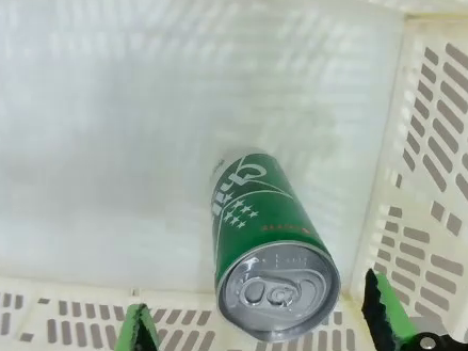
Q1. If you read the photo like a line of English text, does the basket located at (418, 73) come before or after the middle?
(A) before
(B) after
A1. B

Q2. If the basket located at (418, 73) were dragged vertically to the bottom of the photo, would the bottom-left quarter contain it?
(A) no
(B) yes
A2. A

